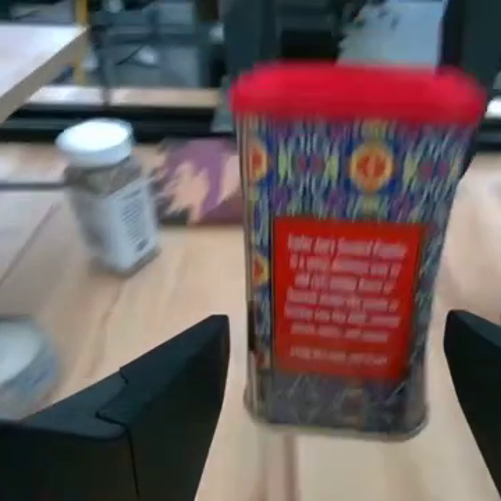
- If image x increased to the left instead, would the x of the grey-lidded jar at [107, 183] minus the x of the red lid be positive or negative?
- positive
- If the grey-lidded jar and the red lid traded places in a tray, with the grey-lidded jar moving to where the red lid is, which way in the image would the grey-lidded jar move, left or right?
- right
